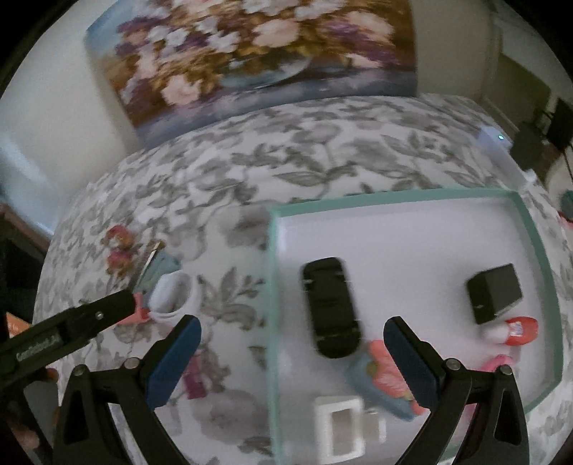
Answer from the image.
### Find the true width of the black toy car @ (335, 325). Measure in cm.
Approx. 3.0 centimeters

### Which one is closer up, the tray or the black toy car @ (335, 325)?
The black toy car

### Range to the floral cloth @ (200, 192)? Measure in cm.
Approx. 27.2 centimeters

